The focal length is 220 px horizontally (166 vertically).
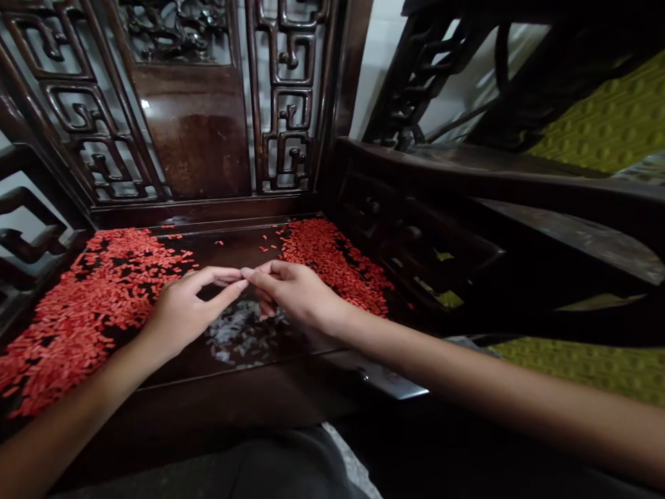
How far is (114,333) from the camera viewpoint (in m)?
0.222

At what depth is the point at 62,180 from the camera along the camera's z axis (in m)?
0.272

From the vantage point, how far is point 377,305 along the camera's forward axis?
14.75 inches

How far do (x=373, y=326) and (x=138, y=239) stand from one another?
1.596ft

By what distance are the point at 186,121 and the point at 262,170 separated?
173 millimetres

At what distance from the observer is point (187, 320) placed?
18.9 cm

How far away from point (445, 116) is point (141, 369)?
885mm

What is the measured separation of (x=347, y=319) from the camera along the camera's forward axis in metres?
0.201

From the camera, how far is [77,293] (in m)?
0.237

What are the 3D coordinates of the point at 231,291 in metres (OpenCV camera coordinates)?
(-0.115, 0.065, 0.229)

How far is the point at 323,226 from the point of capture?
54.3 centimetres

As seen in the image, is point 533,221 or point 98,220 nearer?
point 533,221

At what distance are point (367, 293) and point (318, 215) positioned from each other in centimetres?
30.6

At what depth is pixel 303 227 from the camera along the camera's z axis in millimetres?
526

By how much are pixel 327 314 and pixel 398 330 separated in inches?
2.21

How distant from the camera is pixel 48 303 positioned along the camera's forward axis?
21.0cm

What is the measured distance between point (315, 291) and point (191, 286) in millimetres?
132

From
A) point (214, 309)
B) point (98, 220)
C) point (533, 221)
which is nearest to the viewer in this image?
point (214, 309)

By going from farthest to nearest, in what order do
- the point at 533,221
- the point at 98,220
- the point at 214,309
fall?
the point at 98,220 > the point at 533,221 > the point at 214,309

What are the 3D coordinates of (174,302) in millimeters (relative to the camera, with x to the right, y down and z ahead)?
(-157, 72, 184)

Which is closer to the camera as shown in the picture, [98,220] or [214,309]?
[214,309]

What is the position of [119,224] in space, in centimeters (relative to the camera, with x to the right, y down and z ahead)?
(-48.3, -7.8, 38.1)
